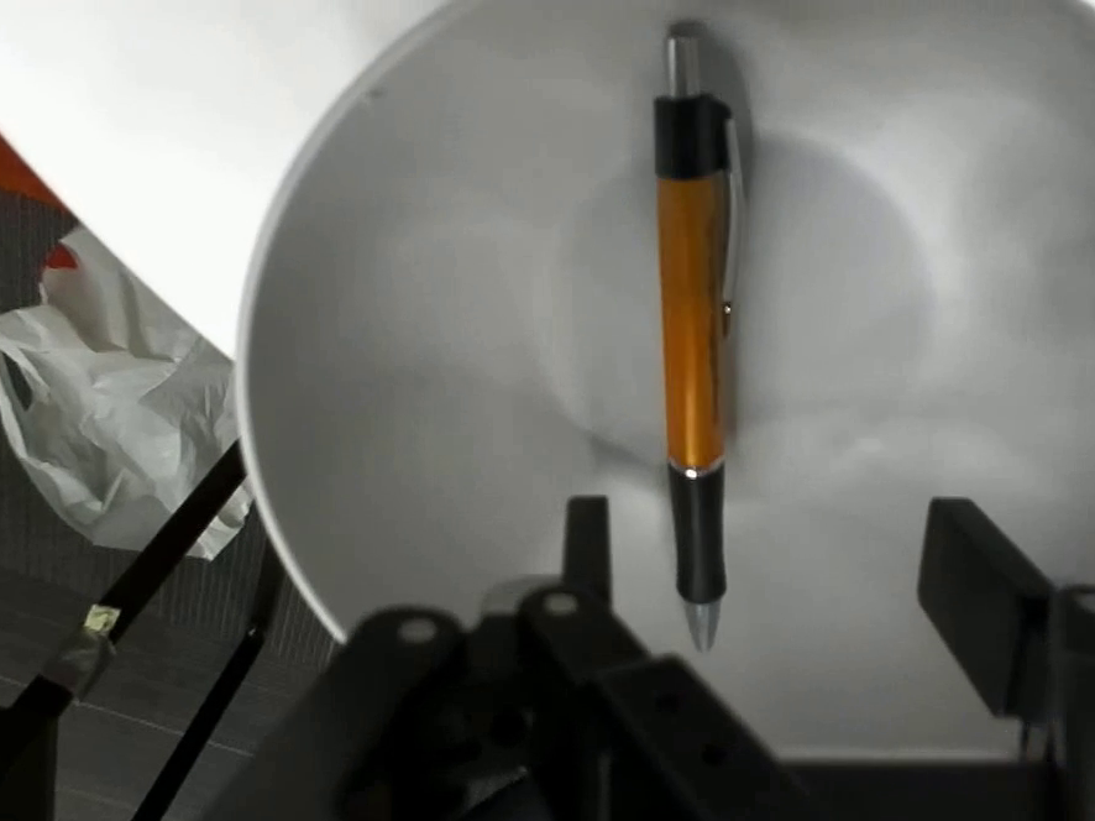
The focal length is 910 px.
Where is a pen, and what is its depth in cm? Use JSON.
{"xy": [691, 323], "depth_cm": 18.8}
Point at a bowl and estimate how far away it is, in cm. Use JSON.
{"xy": [419, 310], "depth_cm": 18.2}
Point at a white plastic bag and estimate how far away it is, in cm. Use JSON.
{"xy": [124, 408], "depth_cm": 84.7}
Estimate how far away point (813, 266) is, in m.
0.200
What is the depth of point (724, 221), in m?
0.187
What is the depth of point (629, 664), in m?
0.103
